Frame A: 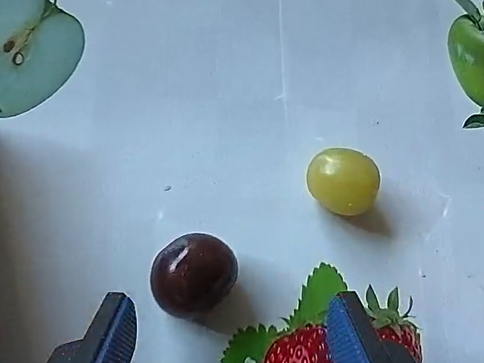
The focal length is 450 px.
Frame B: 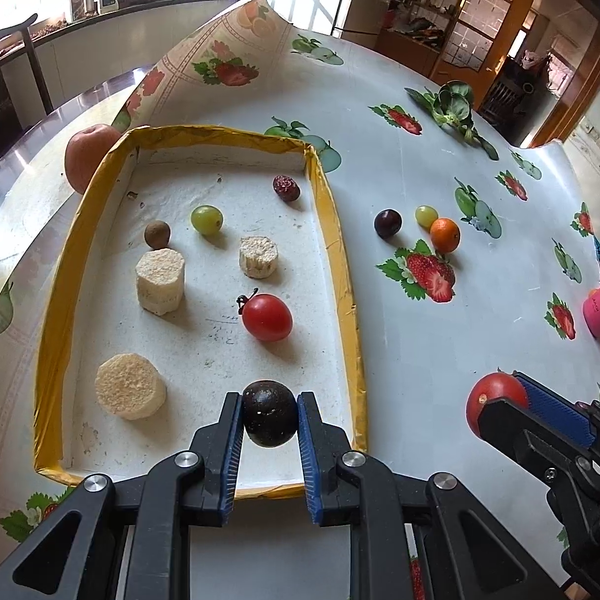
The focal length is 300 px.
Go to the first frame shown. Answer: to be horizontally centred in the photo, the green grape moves left.
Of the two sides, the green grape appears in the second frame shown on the right.
